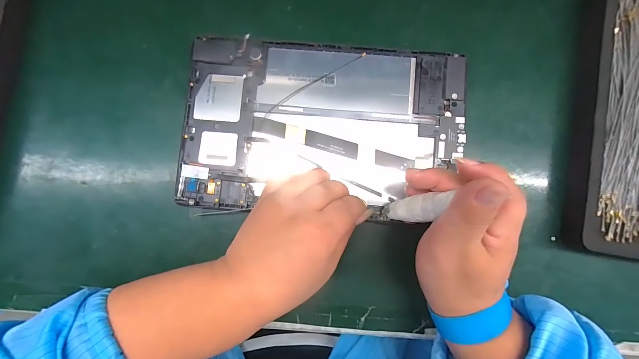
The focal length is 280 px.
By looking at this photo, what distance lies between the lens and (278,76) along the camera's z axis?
0.247 m

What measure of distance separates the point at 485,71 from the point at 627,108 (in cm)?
11.3

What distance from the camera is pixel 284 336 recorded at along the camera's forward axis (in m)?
0.265

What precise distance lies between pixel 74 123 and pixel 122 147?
5.5cm

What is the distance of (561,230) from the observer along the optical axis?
241 mm

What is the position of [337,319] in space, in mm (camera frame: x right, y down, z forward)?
(15, 122, 245)

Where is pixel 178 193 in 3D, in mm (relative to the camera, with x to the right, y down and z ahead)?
(-120, 12, 239)

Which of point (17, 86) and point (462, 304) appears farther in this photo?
point (17, 86)

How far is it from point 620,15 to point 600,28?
2.3 centimetres

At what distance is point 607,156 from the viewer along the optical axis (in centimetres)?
23.1

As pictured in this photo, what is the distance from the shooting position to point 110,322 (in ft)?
0.543

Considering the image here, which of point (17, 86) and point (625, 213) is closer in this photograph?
point (625, 213)

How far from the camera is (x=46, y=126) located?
0.268 m

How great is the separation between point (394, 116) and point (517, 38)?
5.67 inches

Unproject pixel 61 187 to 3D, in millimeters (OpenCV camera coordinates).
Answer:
(-237, 7, 256)

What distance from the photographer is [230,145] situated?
24.5 centimetres

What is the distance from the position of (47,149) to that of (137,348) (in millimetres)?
221

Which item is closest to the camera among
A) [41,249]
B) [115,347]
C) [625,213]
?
[115,347]

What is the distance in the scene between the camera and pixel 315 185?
0.205m

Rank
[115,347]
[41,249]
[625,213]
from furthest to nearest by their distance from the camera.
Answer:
[41,249]
[625,213]
[115,347]

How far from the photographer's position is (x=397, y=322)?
242mm

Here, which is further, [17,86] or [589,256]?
[17,86]

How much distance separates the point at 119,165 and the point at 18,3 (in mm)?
185
